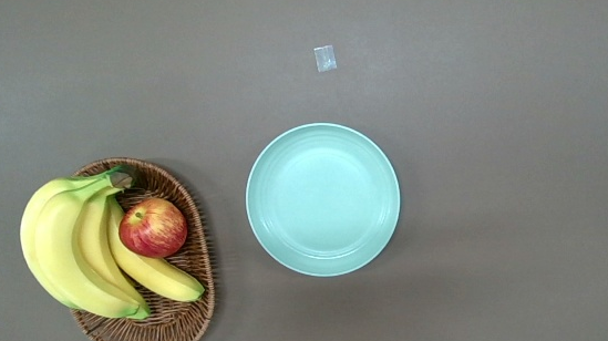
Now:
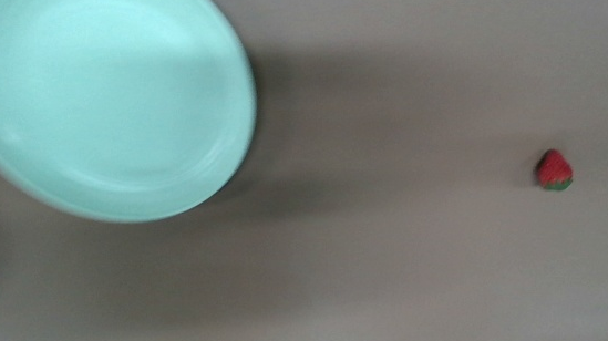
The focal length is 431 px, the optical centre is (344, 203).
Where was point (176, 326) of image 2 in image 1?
out of view
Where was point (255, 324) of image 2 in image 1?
out of view
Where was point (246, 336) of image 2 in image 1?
out of view
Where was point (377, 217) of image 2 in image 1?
[482, 284]
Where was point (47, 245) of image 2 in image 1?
[265, 296]
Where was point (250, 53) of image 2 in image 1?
[398, 175]
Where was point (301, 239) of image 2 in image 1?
[428, 300]
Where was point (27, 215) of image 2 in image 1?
[259, 275]
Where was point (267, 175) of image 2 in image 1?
[405, 251]
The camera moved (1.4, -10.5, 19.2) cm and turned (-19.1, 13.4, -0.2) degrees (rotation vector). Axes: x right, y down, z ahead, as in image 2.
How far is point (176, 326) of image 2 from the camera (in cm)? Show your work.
In image 1: out of view, so can't triangulate
Depth by eye: about 44.1 cm
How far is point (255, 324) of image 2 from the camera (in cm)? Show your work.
In image 1: out of view, so can't triangulate
Depth by eye: about 45.8 cm
